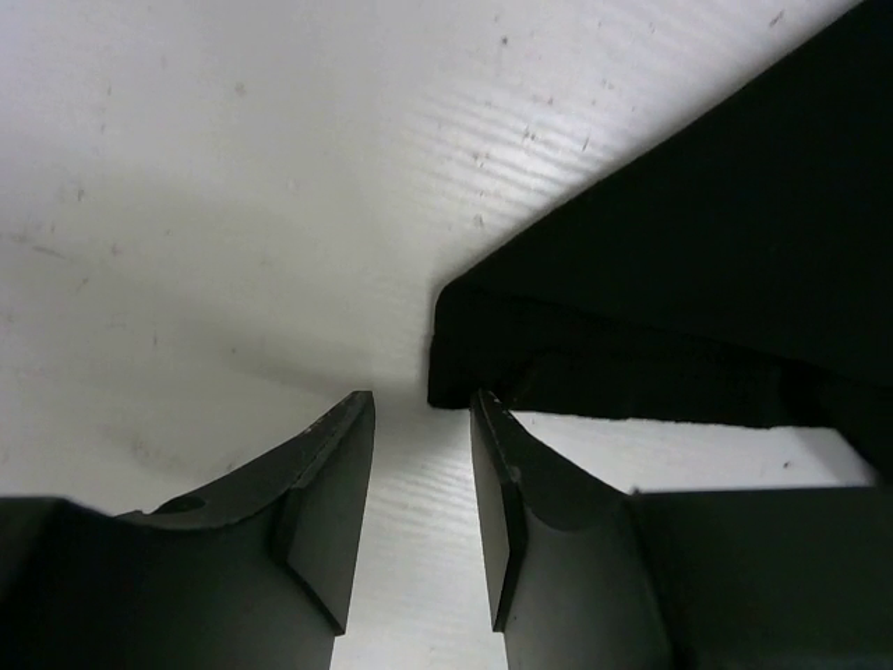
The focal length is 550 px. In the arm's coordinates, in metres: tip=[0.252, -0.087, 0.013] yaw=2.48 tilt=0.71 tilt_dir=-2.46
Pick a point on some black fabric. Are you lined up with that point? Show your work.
Black fabric: pixel (712, 286)
Where the gripper would land if it went straight down: (415, 397)
Offset right in the image ≈ 0.088 m
Offset up in the image ≈ 0.030 m
Image right, in the arm's axes = (cos(yaw), sin(yaw)) = (cos(2.48), sin(2.48)) = (-0.789, 0.614)
Image up, in the arm's axes = (-sin(yaw), cos(yaw)) = (-0.614, -0.789)
Move = offset right × image right + offset up × image up = 0.088 × (-0.789, 0.614) + 0.030 × (-0.614, -0.789) = (-0.088, 0.030) m
New position = tip + move = (0.252, -0.087) + (-0.088, 0.030) = (0.164, -0.057) m
Distance to move = √((-0.088)² + 0.030²) = 0.093 m
Lined up (within 0.02 m)? 0.093 ≥ 0.02, so no
